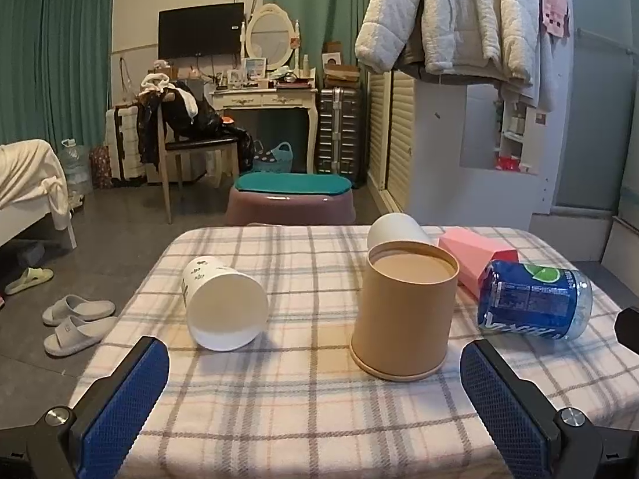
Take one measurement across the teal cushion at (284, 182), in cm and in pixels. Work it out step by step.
Real size ≈ 30.6 cm
Edge pixels: (235, 182), (351, 184)
Apparent size = √((351 - 235)² + (184 - 182)²) = 116 px
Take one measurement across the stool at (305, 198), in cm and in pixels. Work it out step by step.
Real size ≈ 31.4 cm
Edge pixels: (228, 199), (352, 198)
Apparent size = √((352 - 228)² + (199 - 198)²) = 124 px
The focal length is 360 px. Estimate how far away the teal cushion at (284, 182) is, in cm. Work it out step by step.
Distance = focal length · real size / apparent size = 360 · 30.6 / 116 = 95.0 cm
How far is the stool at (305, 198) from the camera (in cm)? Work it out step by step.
Distance = focal length · real size / apparent size = 360 · 31.4 / 124 = 91.2 cm
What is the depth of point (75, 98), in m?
2.699
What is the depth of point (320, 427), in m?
0.223
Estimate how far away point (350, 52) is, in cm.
250.8
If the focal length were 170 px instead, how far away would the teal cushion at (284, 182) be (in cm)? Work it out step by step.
Distance = focal length · real size / apparent size = 170 · 30.6 / 116 = 44.8 cm
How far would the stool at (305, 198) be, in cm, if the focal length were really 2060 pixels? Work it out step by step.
Distance = focal length · real size / apparent size = 2060 · 31.4 / 124 = 521.6 cm
